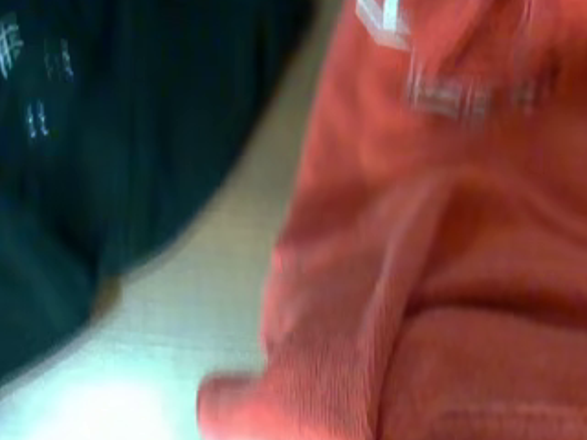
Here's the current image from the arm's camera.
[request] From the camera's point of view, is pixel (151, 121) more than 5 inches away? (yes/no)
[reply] Yes.
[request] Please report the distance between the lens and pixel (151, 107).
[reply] It's 12.9 inches away.
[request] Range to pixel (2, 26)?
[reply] Pixel (2, 26) sits about 13.7 inches away.
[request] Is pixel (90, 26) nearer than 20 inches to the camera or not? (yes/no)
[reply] Yes.
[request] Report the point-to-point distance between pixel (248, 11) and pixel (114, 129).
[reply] I'd say 3.7 inches.
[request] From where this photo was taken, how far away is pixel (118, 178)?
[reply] 13.3 inches.
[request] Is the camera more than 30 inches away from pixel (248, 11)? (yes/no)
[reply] No.
